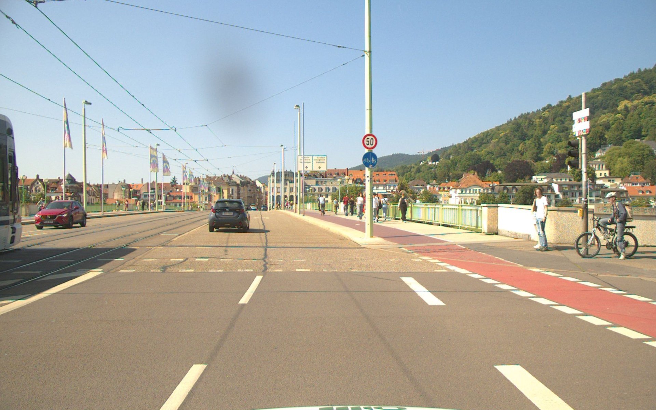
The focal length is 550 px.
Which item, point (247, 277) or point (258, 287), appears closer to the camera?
point (258, 287)

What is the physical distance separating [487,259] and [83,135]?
49173mm

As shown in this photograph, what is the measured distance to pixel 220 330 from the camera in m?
6.48

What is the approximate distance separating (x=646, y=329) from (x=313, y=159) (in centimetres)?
5042

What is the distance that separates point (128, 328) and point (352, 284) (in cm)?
440

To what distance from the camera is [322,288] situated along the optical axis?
9340mm

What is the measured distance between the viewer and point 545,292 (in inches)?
374

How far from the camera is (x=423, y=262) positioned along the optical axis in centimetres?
1341

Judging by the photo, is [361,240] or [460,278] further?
[361,240]

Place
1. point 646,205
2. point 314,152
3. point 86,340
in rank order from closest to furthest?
point 86,340 < point 646,205 < point 314,152

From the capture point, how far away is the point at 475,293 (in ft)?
30.4

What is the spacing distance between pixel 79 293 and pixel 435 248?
10877 mm

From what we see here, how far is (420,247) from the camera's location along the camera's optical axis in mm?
16974

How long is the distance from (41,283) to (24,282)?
1.09 feet

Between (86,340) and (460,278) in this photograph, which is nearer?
(86,340)

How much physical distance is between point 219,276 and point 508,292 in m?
5.38

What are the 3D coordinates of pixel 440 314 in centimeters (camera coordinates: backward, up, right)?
(-748, -146, 145)

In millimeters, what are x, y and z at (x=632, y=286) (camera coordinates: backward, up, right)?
(-10244, -1500, 5551)

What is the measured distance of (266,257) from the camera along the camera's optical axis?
46.7 feet

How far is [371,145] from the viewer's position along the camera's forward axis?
2079 centimetres

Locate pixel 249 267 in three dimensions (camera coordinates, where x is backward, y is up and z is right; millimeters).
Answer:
(-12135, -1372, -1844)

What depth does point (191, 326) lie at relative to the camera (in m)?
6.61

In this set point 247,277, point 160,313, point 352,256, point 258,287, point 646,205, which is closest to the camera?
point 160,313
